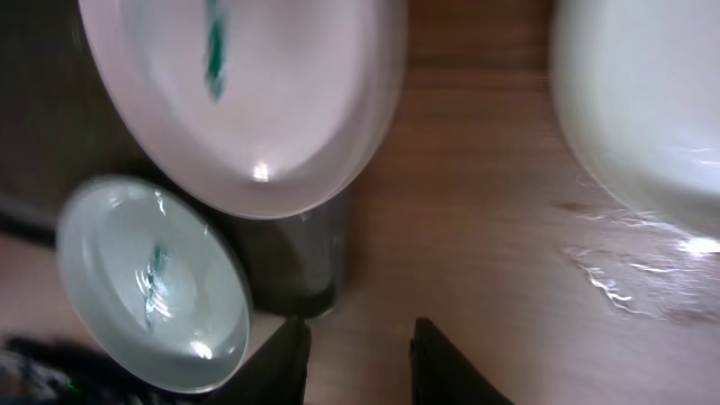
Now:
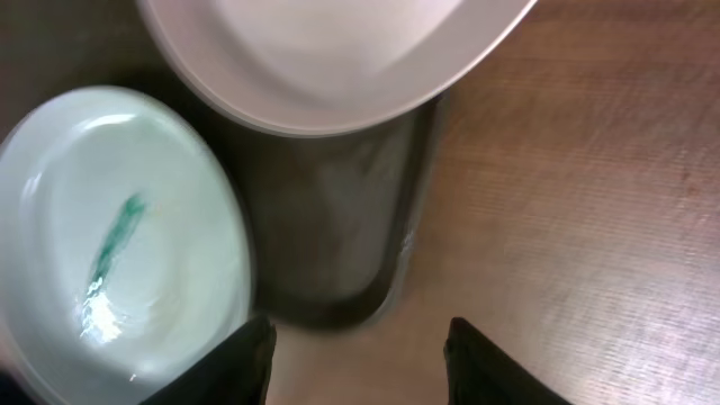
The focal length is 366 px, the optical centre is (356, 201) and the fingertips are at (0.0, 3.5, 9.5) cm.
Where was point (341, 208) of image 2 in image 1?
[297, 242]
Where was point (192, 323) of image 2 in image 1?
[221, 319]
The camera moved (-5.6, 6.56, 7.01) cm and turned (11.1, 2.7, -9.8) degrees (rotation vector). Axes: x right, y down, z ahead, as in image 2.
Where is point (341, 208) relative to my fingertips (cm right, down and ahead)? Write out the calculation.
Match in image 1: (297, 242)
Lens distortion: small
Corrected for the turn = (297, 242) rotated by (-11.1, -2.7, 9.8) degrees = (264, 304)
Parallax in y = 304 − 208 = 96 px
Pixels from centre = 304 − 201 = 103 px
Depth = (focal length × move down − pixels from centre × move ahead) ÷ parallax = (366 × 6.56 − 103 × 7.01) ÷ 96 = (2400.96 − 722.03) ÷ 96 = 1678.93 ÷ 96 = 17.5 cm
Right of the camera = (x − centre x) × depth ÷ focal length = (341 − 356) × 17.5 ÷ 366 = -0.7 cm
Down from the camera = (y − centre y) × depth ÷ focal length = (208 − 201) × 17.5 ÷ 366 = 0.3 cm
Offset = (right, down, depth) − fingertips = (-0.7, 0.3, 17.5) − (0.0, 3.5, 9.5) = (-0.7, -3.2, 8.0) cm
Would closing now pinch that exact spot? no
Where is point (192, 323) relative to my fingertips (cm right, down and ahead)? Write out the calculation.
Match in image 1: (221, 319)
Lens distortion: small
Corrected for the turn = (221, 319) rotated by (-11.1, -2.7, 9.8) degrees = (162, 377)
Parallax in y = 377 − 323 = 54 px
Pixels from centre = 377 − 201 = 176 px
Depth = (focal length × move down − pixels from centre × move ahead) ÷ parallax = (366 × 6.56 − 176 × 7.01) ÷ 54 = (2400.96 − 1233.76) ÷ 54 = 1167.2 ÷ 54 = 21.6 cm
Right of the camera = (x − centre x) × depth ÷ focal length = (192 − 356) × 21.6 ÷ 366 = -9.7 cm
Down from the camera = (y − centre y) × depth ÷ focal length = (323 − 201) × 21.6 ÷ 366 = 7.2 cm
Offset = (right, down, depth) − fingertips = (-9.7, 7.2, 21.6) − (0.0, 3.5, 9.5) = (-9.7, 3.7, 12.1) cm
Would closing now pinch that exact spot? no
